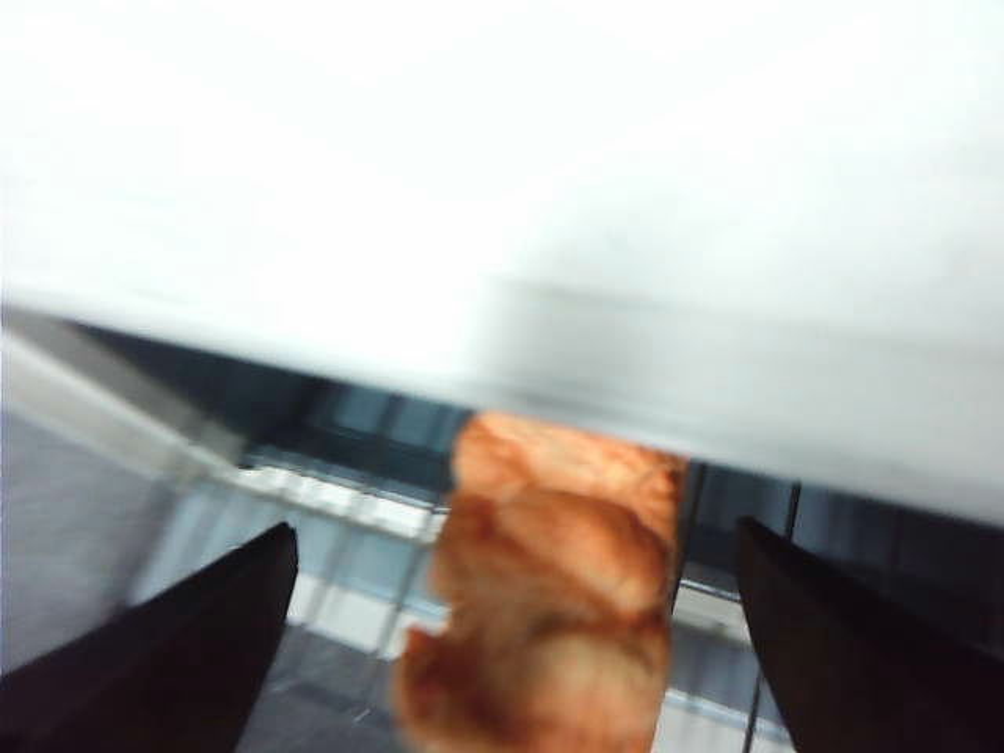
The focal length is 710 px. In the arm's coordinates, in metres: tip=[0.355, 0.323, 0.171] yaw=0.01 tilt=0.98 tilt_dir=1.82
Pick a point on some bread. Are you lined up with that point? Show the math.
Bread: pixel (551, 614)
Spot straight below the gripper: (520, 544)
Offset right in the picture ≈ 0.012 m
Offset up in the picture ≈ -0.018 m
Picture right, in the arm's axes = (cos(yaw), sin(yaw)) = (cos(0.01), sin(0.01)) = (1.000, 0.010)
Picture up, in the arm's axes = (-sin(yaw), cos(yaw)) = (-0.010, 1.000)
Move = offset right · picture right + offset up · picture up = 0.012 · (1.000, 0.010) + (-0.018) · (-0.010, 1.000) = (0.012, -0.018) m
Target = tip + move = (0.355, 0.323) + (0.012, -0.018) = (0.367, 0.305) m
Length of the move = √(0.012² + (-0.018)²) = 0.022 m
Lined up (within 0.02 m)? 0.022 ≥ 0.02, so no
